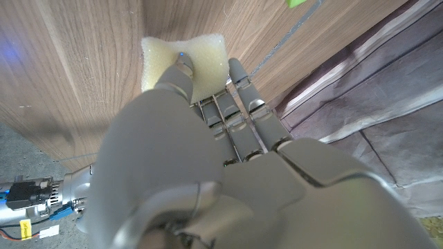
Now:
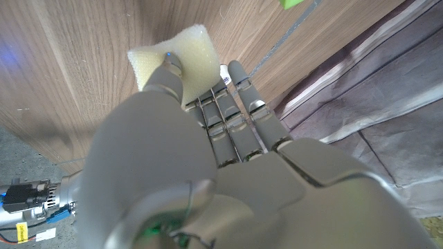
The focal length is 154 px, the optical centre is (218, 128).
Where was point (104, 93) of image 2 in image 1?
[106, 91]
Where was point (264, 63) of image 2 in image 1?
[267, 61]
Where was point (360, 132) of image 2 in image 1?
[361, 131]
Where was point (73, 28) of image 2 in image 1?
[76, 25]
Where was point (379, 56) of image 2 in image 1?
[383, 55]
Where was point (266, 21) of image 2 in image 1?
[270, 19]
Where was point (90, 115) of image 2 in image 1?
[92, 113]
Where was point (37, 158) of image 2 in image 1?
[38, 154]
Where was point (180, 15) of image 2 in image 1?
[183, 13]
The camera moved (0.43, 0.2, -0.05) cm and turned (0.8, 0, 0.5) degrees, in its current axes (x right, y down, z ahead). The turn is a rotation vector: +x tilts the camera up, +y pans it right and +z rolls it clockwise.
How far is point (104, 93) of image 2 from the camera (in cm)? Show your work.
Same point in image 1: (106, 91)
Lens distortion: small
Corrected for the turn = (106, 91) rotated by (-0.8, 0, -0.5) degrees = (106, 94)
Shift in x = 106 − 104 = 2 px, too small to triangulate
Depth ≈ 27.9 cm
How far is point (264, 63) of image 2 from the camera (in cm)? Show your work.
Same point in image 1: (267, 61)
Lens distortion: small, but non-square pixels can throw off triangulation
Depth ≈ 37.7 cm
